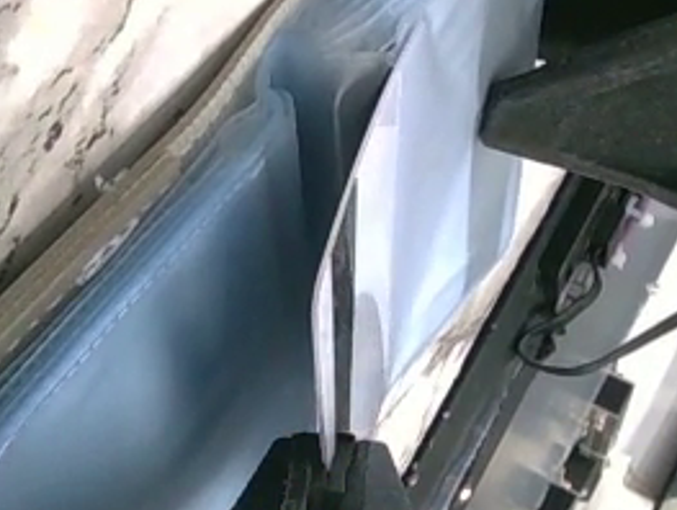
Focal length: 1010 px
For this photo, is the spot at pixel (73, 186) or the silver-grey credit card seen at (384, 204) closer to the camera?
the spot at pixel (73, 186)
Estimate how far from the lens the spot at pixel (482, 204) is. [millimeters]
197mm
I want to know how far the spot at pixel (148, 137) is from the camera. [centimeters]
12.0cm
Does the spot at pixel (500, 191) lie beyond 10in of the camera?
no
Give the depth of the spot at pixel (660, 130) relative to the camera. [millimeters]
170mm
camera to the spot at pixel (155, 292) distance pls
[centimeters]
11.2cm
